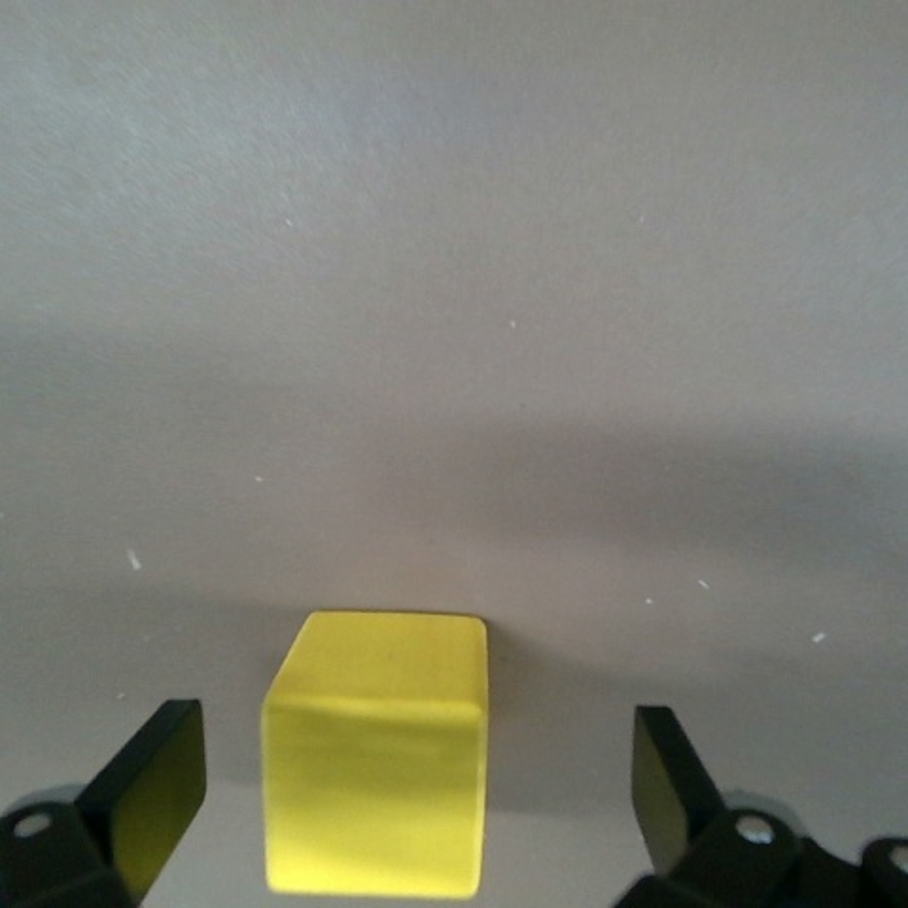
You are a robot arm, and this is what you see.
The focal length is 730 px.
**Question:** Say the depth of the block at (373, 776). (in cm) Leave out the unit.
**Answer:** 16.2

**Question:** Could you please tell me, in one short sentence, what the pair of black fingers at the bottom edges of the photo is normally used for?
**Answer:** They are normally used for grasping and holding objects.

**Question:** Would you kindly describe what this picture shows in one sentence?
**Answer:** A yellow block with rounded edges sits on a plain greyish surface dotted with small pale specks, between the two open black fingers of a gripper.

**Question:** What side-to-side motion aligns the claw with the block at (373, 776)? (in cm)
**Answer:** left: 1.2

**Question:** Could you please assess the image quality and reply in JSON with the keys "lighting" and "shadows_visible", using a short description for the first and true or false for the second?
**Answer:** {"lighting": "uneven, with brighter and darker patches across the surface", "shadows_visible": true}

